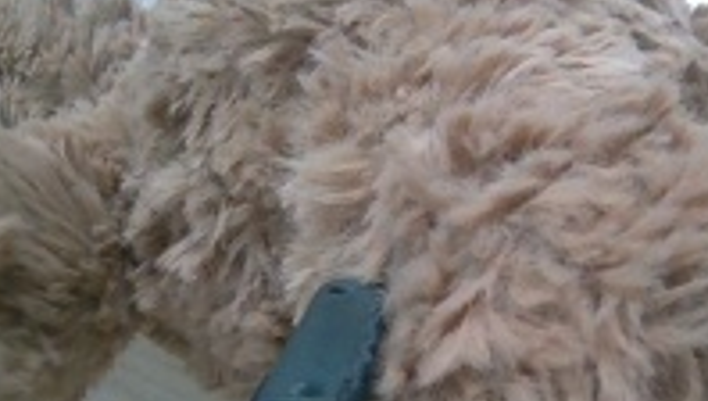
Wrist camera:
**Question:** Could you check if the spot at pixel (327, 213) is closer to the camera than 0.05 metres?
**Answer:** no

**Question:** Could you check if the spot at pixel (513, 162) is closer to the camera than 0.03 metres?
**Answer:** no

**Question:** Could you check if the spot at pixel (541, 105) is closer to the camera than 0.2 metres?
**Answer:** yes

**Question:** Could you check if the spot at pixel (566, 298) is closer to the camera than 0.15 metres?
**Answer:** yes

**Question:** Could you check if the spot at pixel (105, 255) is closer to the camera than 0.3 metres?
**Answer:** yes

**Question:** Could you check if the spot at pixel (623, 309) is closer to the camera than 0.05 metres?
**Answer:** no

